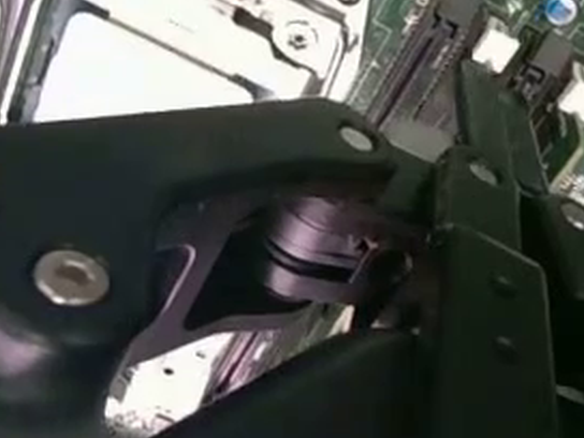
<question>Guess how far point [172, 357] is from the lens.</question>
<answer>about 247 mm</answer>
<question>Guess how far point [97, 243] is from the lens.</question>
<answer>about 81 mm</answer>
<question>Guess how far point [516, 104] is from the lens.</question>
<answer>about 154 mm</answer>
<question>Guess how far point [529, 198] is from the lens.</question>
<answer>about 134 mm</answer>
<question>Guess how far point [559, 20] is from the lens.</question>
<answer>about 162 mm</answer>
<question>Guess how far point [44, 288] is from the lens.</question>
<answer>about 74 mm</answer>
